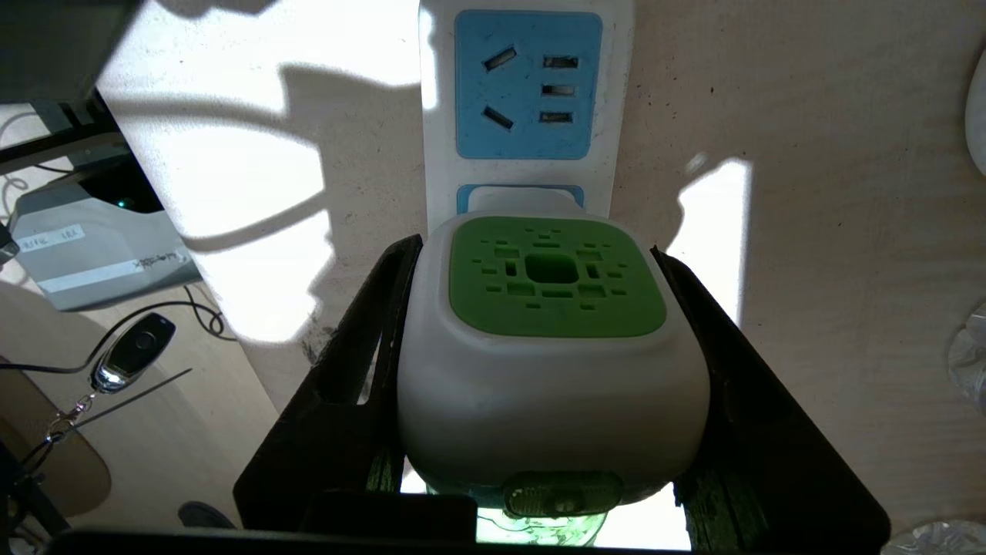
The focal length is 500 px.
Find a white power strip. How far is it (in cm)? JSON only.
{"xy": [457, 174], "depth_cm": 14.5}
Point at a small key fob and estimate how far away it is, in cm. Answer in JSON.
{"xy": [125, 361], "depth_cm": 35.1}
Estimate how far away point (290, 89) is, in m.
0.151
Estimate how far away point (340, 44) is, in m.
0.144
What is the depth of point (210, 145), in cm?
16.2
